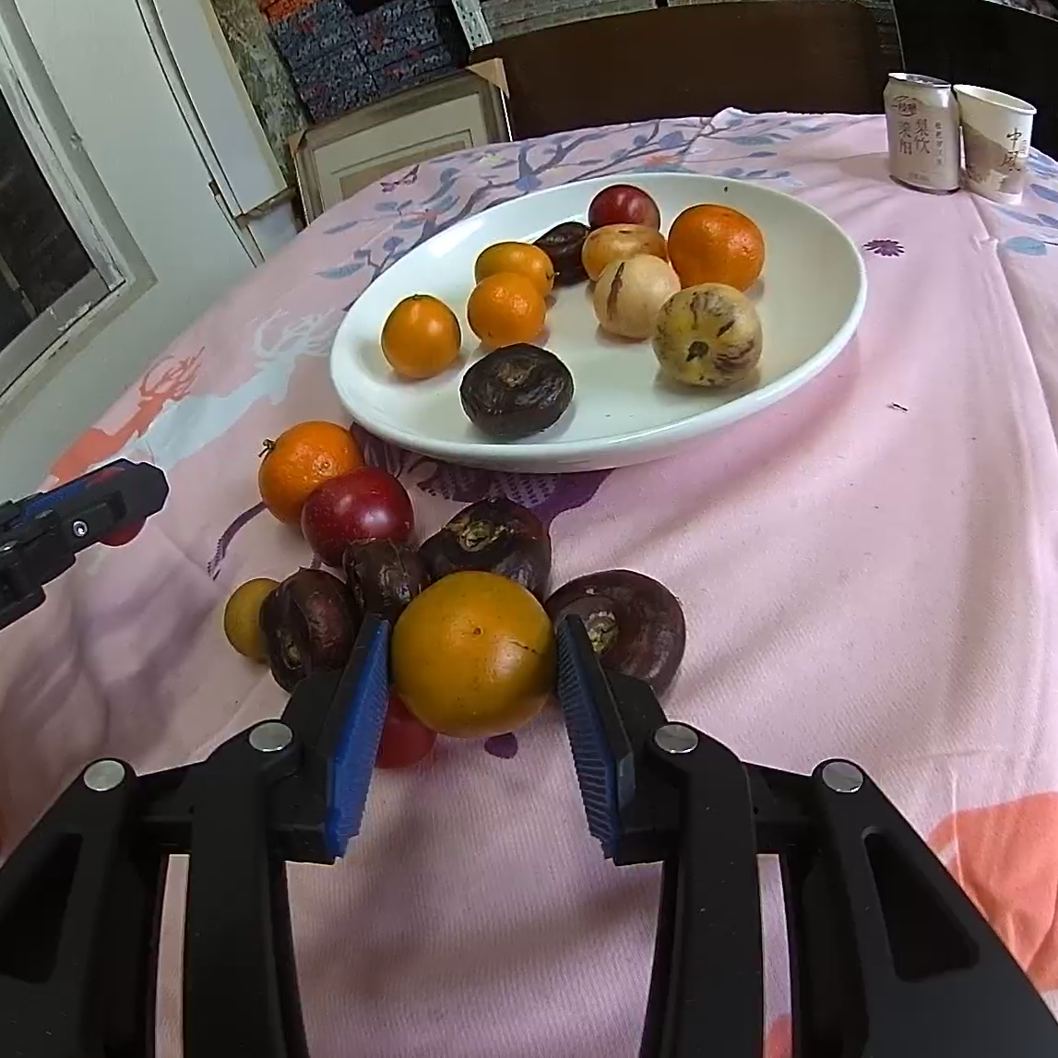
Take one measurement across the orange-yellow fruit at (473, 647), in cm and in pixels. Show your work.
True span ≈ 3.6 cm
Endpoints: (473, 571), (473, 737)
Span in the image = 737 − 571 = 166 px
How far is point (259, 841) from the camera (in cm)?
5.7
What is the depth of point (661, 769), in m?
0.073
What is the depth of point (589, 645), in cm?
10.8
